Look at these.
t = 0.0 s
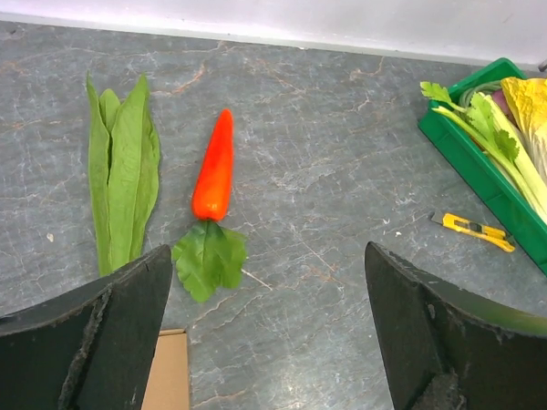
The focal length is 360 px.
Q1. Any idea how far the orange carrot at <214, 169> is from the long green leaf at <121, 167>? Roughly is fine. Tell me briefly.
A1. Looks like 0.11 m.

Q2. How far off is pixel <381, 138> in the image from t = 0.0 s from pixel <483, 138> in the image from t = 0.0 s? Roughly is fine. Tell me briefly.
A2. Straight line: 0.15 m.

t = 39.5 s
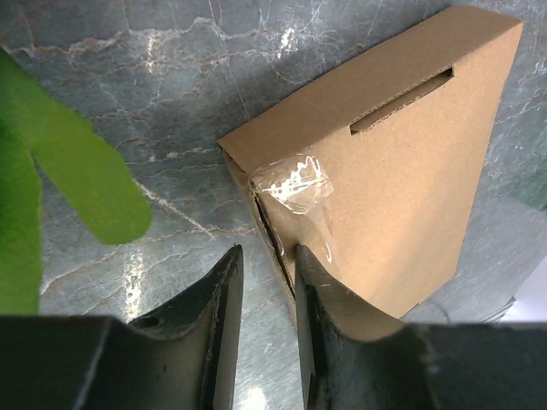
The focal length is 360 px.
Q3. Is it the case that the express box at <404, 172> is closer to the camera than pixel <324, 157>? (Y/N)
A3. N

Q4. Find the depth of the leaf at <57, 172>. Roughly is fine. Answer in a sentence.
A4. The leaf at <57, 172> sits about 0.11 m away.

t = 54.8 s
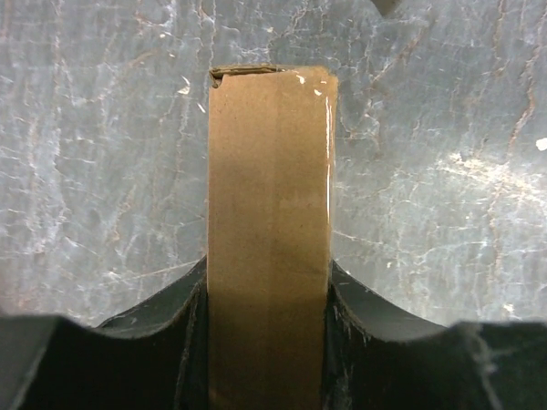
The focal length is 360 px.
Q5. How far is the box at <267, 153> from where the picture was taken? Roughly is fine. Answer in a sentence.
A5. Its depth is about 0.09 m.

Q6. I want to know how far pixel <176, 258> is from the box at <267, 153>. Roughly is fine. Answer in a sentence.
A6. It comes to 0.18 m.

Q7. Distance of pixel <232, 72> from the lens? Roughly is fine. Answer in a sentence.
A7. The depth is 0.09 m.

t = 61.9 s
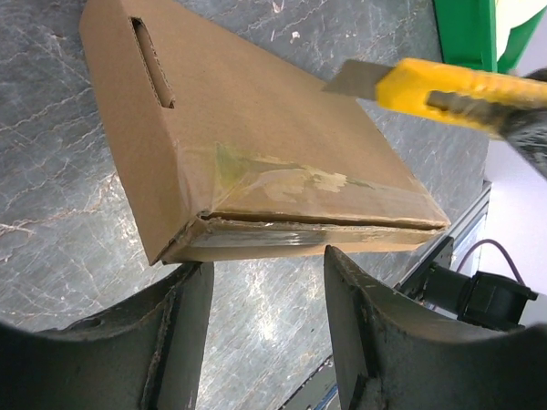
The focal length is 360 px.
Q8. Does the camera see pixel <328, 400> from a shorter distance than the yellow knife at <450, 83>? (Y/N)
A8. N

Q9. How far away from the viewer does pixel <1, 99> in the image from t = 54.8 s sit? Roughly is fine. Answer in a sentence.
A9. I'd say 0.28 m.

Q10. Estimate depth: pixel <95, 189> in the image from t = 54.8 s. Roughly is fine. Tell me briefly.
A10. Looks like 0.26 m.

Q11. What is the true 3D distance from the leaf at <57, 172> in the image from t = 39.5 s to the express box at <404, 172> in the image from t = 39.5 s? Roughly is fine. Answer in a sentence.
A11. I get 0.13 m.

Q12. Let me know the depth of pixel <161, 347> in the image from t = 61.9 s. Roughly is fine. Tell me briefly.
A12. Roughly 0.08 m from the viewpoint.

